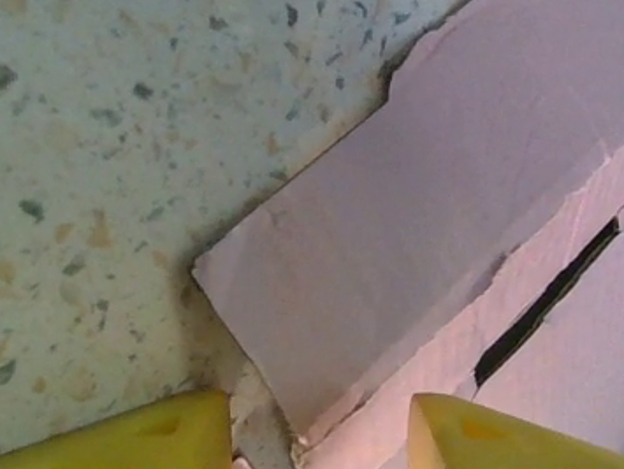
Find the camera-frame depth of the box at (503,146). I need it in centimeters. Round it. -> From where the picture was taken, the box at (503,146) is about 10 cm away.
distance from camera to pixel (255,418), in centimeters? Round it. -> The estimated depth of pixel (255,418) from the camera is 10 cm.
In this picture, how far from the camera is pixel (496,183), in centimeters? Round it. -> The depth of pixel (496,183) is 10 cm.
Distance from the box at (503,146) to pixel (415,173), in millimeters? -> The vector from pixel (415,173) to the box at (503,146) has a length of 17 mm.
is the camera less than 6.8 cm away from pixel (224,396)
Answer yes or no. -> No
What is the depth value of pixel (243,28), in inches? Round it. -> Pixel (243,28) appears at a camera distance of 3 in.
